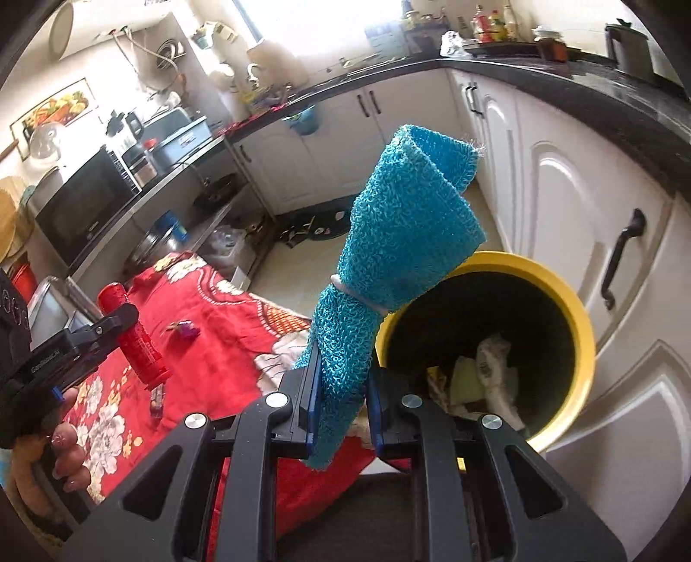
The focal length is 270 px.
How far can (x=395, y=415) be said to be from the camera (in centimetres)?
7.5

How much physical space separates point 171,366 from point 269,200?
1.493 m

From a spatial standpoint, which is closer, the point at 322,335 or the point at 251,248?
the point at 322,335

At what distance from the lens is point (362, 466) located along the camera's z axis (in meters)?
0.233

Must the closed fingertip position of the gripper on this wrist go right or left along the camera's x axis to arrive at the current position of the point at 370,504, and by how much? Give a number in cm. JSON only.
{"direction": "right", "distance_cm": 2.7}

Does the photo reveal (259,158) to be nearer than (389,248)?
No

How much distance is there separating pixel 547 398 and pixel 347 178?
1.426 metres

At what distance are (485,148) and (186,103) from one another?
1.848 m

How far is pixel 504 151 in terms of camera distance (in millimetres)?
535

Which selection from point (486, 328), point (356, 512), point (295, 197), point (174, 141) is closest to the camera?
point (356, 512)

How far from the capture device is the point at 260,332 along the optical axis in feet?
1.040

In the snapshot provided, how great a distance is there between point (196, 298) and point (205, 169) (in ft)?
4.835

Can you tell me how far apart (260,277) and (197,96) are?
1406 mm

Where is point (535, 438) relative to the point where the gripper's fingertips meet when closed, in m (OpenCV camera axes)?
(0.175, 0.104, 0.034)

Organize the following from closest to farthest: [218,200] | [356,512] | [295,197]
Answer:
[356,512], [218,200], [295,197]

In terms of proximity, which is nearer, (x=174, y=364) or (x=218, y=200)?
(x=174, y=364)

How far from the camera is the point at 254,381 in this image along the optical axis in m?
0.270

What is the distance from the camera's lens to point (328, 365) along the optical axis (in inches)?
3.91

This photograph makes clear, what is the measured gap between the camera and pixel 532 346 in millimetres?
322

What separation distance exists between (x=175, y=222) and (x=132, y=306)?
1.266 metres

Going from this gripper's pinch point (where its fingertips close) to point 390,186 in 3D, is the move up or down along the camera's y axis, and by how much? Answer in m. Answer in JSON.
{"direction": "up", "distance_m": 0.067}

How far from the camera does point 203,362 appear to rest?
1.032 feet

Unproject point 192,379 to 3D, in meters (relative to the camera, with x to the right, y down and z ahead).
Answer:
(-0.202, 0.128, 0.298)

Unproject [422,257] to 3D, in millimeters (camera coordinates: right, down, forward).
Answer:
(26, -9, 87)

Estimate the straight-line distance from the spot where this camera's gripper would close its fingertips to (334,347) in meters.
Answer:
0.032

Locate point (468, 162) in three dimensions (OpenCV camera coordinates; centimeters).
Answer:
(4.4, -4.3, 7.9)

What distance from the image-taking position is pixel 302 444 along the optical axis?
0.209 ft
